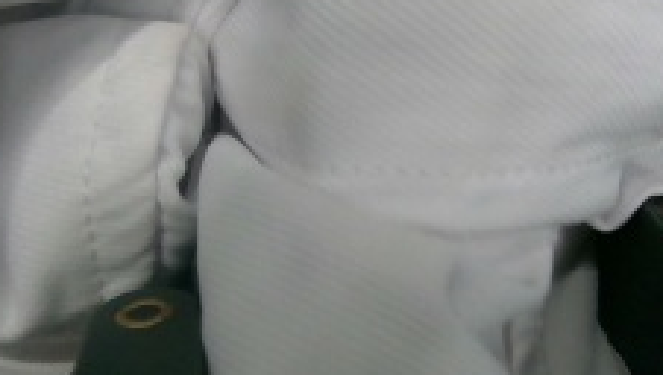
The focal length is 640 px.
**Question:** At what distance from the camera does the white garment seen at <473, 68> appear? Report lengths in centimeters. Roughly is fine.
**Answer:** 8

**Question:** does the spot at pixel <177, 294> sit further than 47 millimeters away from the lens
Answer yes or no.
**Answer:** Yes

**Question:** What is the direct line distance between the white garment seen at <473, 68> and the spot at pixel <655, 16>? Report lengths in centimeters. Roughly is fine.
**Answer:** 3

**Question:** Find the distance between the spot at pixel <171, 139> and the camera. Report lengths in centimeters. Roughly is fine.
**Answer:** 9

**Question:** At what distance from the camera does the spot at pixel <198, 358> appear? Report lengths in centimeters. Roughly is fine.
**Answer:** 7

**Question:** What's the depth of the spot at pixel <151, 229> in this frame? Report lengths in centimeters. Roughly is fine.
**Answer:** 10

